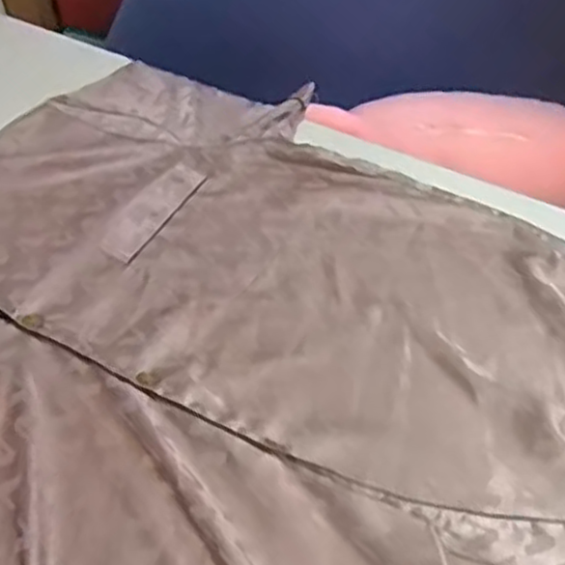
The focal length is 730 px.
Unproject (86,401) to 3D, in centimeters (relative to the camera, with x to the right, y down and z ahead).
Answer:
(-14.7, 8.7, 55.5)

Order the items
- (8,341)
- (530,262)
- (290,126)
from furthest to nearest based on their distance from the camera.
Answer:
(290,126), (530,262), (8,341)

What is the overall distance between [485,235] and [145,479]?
0.353 meters

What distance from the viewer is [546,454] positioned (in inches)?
21.51

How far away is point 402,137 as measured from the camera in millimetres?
807

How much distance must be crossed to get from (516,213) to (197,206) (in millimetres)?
290

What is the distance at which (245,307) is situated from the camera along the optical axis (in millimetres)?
610

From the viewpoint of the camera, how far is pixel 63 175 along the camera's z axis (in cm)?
67.2

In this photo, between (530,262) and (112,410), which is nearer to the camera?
(112,410)

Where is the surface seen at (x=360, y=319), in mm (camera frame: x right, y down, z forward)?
(63, 28, 611)

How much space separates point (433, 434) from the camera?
1.834 ft

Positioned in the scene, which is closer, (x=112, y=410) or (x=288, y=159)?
(x=112, y=410)

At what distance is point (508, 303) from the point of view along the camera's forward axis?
2.040 feet

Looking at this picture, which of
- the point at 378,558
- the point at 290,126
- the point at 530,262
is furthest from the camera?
the point at 290,126

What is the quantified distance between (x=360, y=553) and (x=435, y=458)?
88 mm

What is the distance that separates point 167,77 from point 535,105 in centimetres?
44.0

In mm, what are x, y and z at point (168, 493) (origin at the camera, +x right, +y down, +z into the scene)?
(-80, 145, 529)

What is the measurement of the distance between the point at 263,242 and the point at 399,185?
14.1 centimetres

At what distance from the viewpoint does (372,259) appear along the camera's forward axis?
64.8 centimetres

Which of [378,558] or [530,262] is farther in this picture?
[530,262]

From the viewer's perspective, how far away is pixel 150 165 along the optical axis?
26.82 inches

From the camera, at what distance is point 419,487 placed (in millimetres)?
539

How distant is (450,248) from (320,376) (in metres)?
0.170
